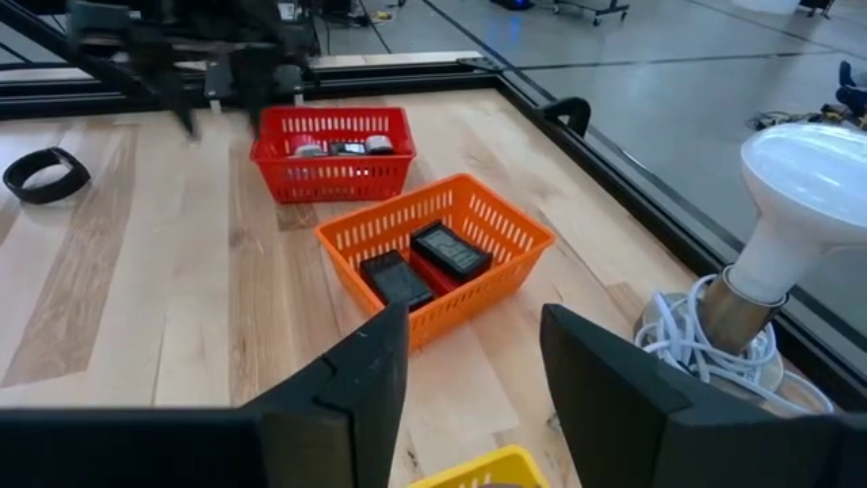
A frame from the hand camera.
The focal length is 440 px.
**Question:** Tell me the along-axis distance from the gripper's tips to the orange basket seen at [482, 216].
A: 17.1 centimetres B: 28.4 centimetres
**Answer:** B

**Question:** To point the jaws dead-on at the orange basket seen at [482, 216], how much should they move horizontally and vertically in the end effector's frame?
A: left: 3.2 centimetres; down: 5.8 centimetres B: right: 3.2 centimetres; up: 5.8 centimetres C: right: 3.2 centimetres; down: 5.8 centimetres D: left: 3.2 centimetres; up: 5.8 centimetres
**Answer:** C

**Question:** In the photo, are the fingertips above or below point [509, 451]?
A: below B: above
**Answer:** B

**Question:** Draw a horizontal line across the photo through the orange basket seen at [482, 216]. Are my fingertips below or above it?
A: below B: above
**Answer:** A

